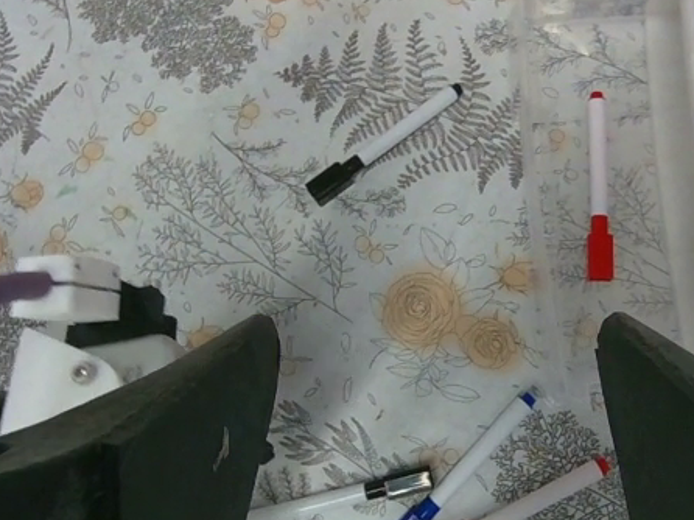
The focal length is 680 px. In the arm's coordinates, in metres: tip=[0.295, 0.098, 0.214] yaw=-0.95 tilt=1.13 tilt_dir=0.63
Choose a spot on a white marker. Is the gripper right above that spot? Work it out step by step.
White marker: pixel (339, 175)
Spot straight below the gripper: (457, 383)
Gap right in the picture ≈ -0.063 m
Gap up in the picture ≈ 0.113 m
Picture right, in the arm's axes = (cos(yaw), sin(yaw)) = (cos(-0.95), sin(-0.95)) = (0.582, -0.813)
Picture up, in the arm's axes = (-sin(yaw), cos(yaw)) = (0.813, 0.582)
Move = gap right × picture right + gap up × picture up = -0.063 × (0.582, -0.813) + 0.113 × (0.813, 0.582) = (0.055, 0.117) m
Goal = tip + move = (0.295, 0.098) + (0.055, 0.117) = (0.350, 0.215) m
Length of the move = √(0.055² + 0.117²) = 0.129 m
Lined up (within 0.02 m)? 0.129 ≥ 0.02, so no
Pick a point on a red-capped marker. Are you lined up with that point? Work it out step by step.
Red-capped marker: pixel (601, 238)
Spot straight below the gripper: (457, 383)
Gap right in the picture ≈ 0.076 m
Gap up in the picture ≈ 0.072 m
Picture right, in the arm's axes = (cos(yaw), sin(yaw)) = (cos(-0.95), sin(-0.95)) = (0.582, -0.813)
Picture up, in the arm's axes = (-sin(yaw), cos(yaw)) = (0.813, 0.582)
Move = gap right × picture right + gap up × picture up = 0.076 × (0.582, -0.813) + 0.072 × (0.813, 0.582) = (0.103, -0.020) m
Goal = tip + move = (0.295, 0.098) + (0.103, -0.020) = (0.398, 0.078) m
Length of the move = √(0.103² + (-0.020)²) = 0.105 m
Lined up (within 0.02 m)? 0.105 ≥ 0.02, so no
